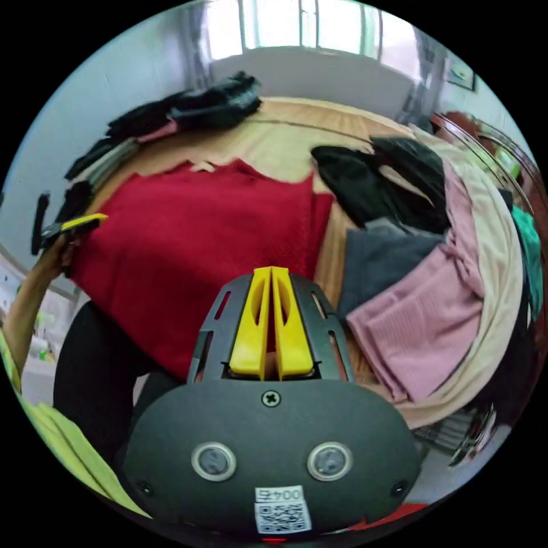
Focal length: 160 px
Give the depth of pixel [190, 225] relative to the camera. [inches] Approx. 8.5 inches
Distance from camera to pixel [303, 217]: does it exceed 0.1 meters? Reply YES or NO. YES
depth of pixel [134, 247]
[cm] Approx. 19.8 centimeters
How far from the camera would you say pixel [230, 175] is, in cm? Approx. 29.6 centimeters
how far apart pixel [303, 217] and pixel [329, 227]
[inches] Approx. 3.2 inches
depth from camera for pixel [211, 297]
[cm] Approx. 17.9 centimeters
